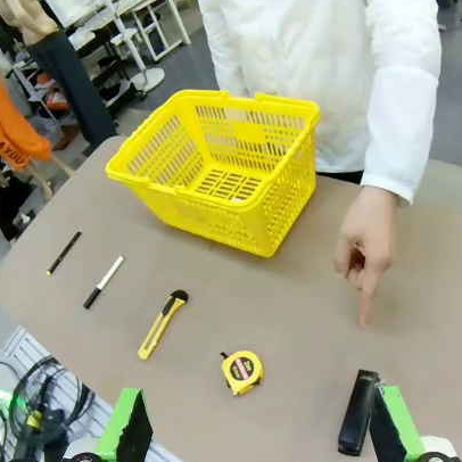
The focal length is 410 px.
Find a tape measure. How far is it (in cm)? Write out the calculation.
Pixel: (241, 368)
Edge pixels: (240, 350), (245, 391)
Size in pixels = √((245 − 240)² + (391 − 350)²) = 41 px
Physical size ≈ 6.6 cm
Depth = focal length × physical size ÷ size in pixels = 410 × 6.6 ÷ 41 = 66.0 cm
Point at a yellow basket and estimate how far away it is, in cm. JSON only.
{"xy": [219, 163], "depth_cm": 92.1}
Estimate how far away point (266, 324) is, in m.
0.68
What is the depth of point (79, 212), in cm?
100.6
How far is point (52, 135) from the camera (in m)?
3.31
